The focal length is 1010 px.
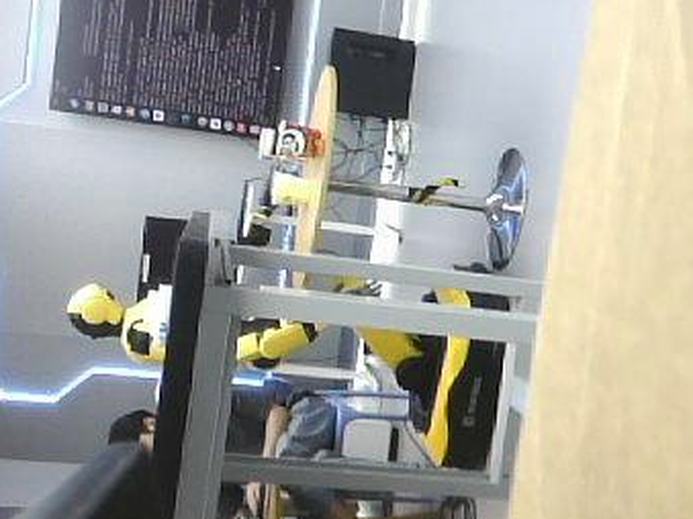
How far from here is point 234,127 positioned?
6.72 metres

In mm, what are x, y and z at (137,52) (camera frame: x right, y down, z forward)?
(-1322, -1332, 6624)

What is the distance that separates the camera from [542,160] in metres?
4.19

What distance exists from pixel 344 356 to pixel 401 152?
53.48 inches

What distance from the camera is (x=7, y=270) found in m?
6.69

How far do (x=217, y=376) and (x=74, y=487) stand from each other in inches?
79.96

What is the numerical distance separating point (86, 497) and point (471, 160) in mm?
5141

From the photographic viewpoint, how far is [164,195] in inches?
264.22

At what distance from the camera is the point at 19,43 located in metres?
6.56

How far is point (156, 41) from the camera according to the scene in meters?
6.63

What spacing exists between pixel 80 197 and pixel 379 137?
1.94m

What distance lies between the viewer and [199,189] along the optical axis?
22.085 ft

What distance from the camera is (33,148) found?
6.62 metres

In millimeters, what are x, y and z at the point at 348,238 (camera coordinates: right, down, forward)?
(15, -137, 6447)

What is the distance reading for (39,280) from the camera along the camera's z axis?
22.017 ft

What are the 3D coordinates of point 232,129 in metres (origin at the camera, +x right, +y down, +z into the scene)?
(-0.744, -0.854, 6.720)

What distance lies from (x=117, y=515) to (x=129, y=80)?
6770 mm

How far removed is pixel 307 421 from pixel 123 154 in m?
2.23
